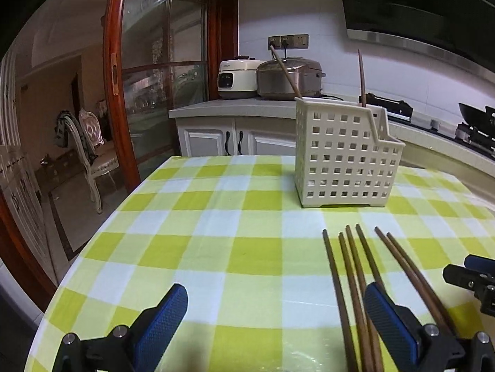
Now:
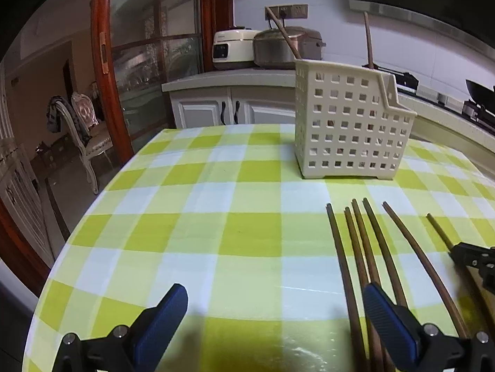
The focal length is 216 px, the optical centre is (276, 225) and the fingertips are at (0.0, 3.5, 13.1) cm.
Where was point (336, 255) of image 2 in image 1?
[330, 274]
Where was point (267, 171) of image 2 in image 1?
[269, 200]
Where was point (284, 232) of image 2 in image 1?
[284, 255]
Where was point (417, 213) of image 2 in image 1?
[406, 236]
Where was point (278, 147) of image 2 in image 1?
[280, 178]
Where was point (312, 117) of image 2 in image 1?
[310, 152]
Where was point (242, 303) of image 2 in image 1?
[247, 314]
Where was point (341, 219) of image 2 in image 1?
[335, 243]
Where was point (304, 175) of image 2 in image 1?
[303, 204]
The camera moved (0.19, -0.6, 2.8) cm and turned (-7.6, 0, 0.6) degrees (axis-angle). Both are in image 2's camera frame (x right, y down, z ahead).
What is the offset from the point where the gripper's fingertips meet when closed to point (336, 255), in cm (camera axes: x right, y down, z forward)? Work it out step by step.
Match in image 1: (330, 274)
Lens distortion: too large to triangulate
Depth by eye ≈ 18.7 cm
Right of the camera ≈ 5.4 cm
Down from the camera ≈ 2.6 cm
Offset = (right, down, depth) − fingertips = (5.4, 2.6, 18.7) − (0.0, 3.5, 13.1) = (5.4, -0.9, 5.6) cm
If I closed now, would that point be between the fingertips? no
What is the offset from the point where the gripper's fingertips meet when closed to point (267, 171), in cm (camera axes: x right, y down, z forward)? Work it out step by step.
Match in image 1: (269, 200)
Lens distortion: small
Corrected for the turn = (269, 200) rotated by (7.6, 0, -0.6) degrees = (268, 170)
Shift in x = 268 − 267 = 1 px, too small to triangulate
Depth by eye ≈ 28.6 cm
Right of the camera ≈ -1.2 cm
Down from the camera ≈ -7.3 cm
Offset = (right, down, depth) − fingertips = (-1.2, -7.3, 28.6) − (0.0, 3.5, 13.1) = (-1.2, -10.8, 15.5) cm
If I closed now, would that point be between the fingertips? no
